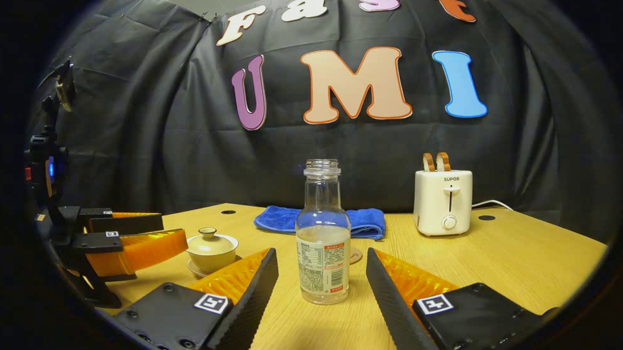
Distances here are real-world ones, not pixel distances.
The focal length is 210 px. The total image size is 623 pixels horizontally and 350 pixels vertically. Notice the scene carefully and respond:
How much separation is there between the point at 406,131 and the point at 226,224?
65.3 cm

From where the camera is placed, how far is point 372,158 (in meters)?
0.641

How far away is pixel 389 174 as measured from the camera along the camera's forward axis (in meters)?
0.625

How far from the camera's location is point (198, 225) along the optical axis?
1.759 feet

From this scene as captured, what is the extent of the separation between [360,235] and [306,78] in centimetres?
64.3

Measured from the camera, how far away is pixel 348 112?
2.129 feet

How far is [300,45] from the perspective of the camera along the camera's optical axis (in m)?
0.700

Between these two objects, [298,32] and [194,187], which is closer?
[298,32]

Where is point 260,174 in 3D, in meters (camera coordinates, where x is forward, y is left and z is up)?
(0.806, 0.206, 0.000)

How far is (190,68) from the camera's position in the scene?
866mm

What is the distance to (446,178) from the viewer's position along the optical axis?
0.358m

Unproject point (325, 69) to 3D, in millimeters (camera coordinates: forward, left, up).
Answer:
(660, -46, 446)

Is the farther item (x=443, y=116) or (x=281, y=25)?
(x=281, y=25)

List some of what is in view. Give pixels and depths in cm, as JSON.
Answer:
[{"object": "printed label", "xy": [324, 267], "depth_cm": 19.2}, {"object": "white two-slot toaster", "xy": [443, 202], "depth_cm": 36.5}]

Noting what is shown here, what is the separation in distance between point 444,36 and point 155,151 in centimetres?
142.0

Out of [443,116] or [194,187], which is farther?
[194,187]

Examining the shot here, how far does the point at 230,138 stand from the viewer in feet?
2.755

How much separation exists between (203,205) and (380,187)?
0.846 m
